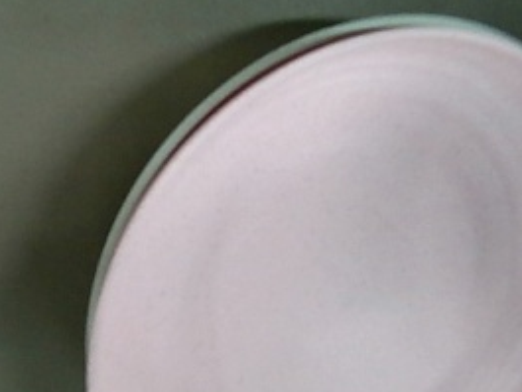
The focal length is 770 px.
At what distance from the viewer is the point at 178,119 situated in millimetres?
238

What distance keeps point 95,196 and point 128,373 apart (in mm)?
56

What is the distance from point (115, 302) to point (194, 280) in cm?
2.8

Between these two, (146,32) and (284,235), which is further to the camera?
(284,235)

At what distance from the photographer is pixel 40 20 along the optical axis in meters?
0.212

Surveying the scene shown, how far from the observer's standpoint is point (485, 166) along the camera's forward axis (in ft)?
0.889

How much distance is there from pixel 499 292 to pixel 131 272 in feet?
0.462

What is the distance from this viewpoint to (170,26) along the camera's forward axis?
228 mm

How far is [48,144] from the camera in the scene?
0.733 feet

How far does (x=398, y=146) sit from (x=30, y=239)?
12.2 centimetres

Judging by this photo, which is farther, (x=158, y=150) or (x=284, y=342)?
(x=284, y=342)

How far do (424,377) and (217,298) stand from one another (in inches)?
3.66

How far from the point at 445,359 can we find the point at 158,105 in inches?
5.74

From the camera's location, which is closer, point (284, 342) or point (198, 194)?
point (198, 194)

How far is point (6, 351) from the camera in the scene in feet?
0.783

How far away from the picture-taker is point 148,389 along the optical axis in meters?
0.241

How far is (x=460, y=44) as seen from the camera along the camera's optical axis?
241 millimetres

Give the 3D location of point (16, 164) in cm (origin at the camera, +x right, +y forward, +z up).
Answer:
(-7.3, 22.1, 1.0)

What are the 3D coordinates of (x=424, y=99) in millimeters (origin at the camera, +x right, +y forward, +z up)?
(51, 253, 31)

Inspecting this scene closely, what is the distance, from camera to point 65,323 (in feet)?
0.801

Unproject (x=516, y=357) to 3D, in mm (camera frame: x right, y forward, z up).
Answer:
(94, 298, -60)
